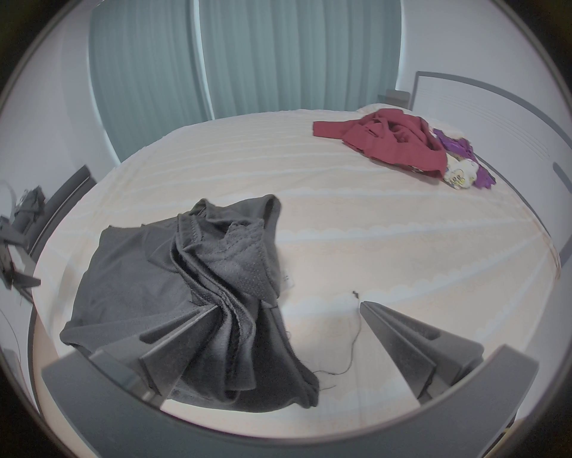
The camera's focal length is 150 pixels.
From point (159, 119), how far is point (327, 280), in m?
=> Roughly 2.080 m
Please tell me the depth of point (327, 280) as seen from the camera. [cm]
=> Roughly 13.4 cm
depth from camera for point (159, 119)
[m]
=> Roughly 1.124 m
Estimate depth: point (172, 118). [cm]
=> Roughly 114.4 cm
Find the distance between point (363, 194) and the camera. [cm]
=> Roughly 21.3 cm
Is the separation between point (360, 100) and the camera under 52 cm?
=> Nope
